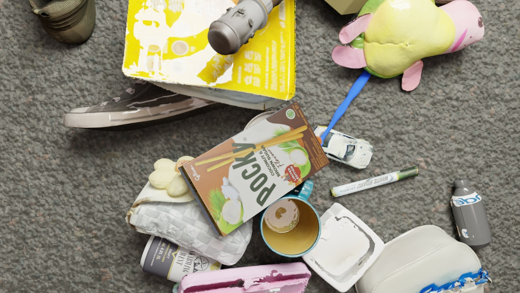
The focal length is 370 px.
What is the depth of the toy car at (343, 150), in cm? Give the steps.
Edges: (313, 131), (372, 152)
True size ≈ 10.0 cm
Apparent size = sqrt((372 - 313)^2 + (152 - 131)^2) = 63 px
Distance from the camera = focal length * true size / apparent size = 370 * 10.0 / 63 = 58.7 cm
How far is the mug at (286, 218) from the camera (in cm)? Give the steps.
Edges: (301, 183), (301, 256)
True size ≈ 10.9 cm
Apparent size = 256 - 183 = 73 px
Distance from the camera = focal length * true size / apparent size = 370 * 10.9 / 73 = 55.2 cm
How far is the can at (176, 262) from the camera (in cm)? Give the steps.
Edges: (146, 243), (219, 269)
True size ≈ 11.8 cm
Apparent size = sqrt((219 - 146)^2 + (269 - 243)^2) = 77 px
Distance from the camera = focal length * true size / apparent size = 370 * 11.8 / 77 = 56.7 cm
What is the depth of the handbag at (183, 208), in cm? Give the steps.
Edges: (142, 188), (246, 247)
True size ≈ 17.3 cm
Apparent size = sqrt((246 - 142)^2 + (247 - 188)^2) = 120 px
Distance from the camera = focal length * true size / apparent size = 370 * 17.3 / 120 = 53.3 cm
